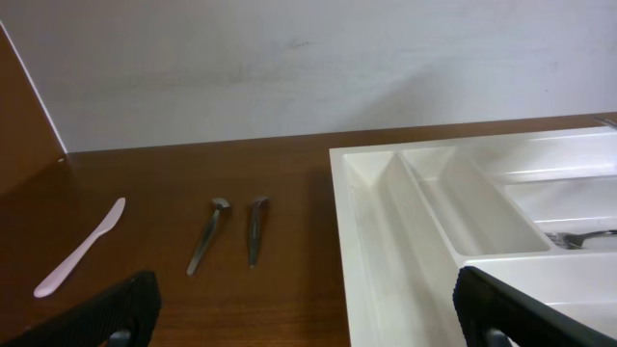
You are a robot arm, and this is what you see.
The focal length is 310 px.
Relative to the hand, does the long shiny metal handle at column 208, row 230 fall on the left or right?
left
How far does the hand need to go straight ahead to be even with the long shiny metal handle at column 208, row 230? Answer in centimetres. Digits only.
24.2
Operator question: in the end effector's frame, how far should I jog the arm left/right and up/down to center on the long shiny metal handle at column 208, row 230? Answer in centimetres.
left 12.3, down 15.8
